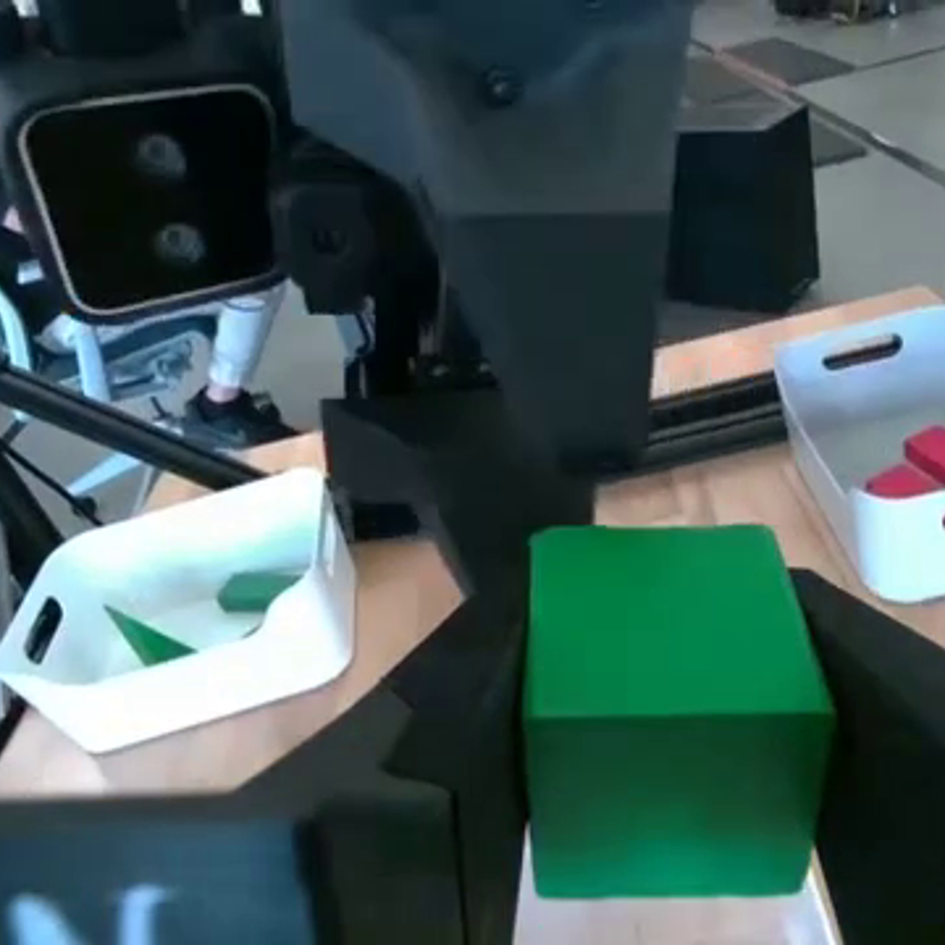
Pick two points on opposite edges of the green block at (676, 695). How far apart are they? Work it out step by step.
Physical size ≈ 4.0 cm
Edge pixels: (674, 532), (679, 894)
Size in pixels = sqrt((679 - 674)^2 + (894 - 532)^2) = 362 px
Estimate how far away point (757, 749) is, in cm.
8.3
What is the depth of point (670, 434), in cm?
66.5
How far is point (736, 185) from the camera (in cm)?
267.9
